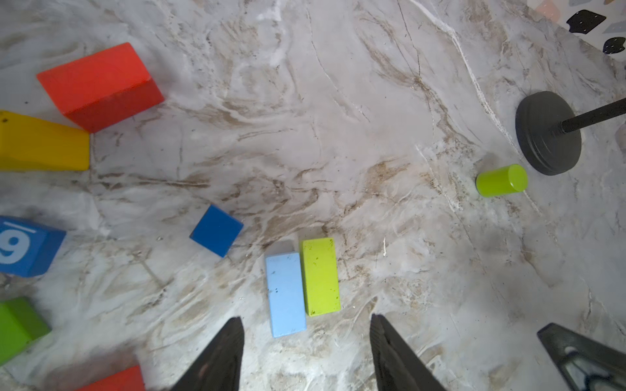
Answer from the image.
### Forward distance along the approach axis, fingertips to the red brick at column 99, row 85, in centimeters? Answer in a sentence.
Measured along the approach axis, the fingertips are short of the red brick at column 99, row 85 by 11.3 centimeters.

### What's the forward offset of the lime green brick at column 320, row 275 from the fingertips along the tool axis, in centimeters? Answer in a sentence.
The axial distance from the jaws to the lime green brick at column 320, row 275 is 8.5 centimeters.

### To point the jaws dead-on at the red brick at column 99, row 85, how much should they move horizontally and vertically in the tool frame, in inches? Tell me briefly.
Move 5.7 inches to the left and 3.5 inches up.

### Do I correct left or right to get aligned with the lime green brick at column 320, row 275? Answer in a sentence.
With the gripper as reference, the lime green brick at column 320, row 275 sits to the right.

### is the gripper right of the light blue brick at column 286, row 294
Yes

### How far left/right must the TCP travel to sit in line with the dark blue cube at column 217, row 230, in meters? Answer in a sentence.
To line the gripper up with the dark blue cube at column 217, row 230, it needs to move 0.071 meters to the left.

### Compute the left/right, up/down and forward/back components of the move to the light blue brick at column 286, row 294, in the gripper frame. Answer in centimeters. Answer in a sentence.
Shift 1.8 centimeters to the left, 5.6 centimeters down and 7.2 centimeters forward.

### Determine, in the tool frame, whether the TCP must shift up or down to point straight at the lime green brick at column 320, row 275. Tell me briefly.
Move the gripper down.

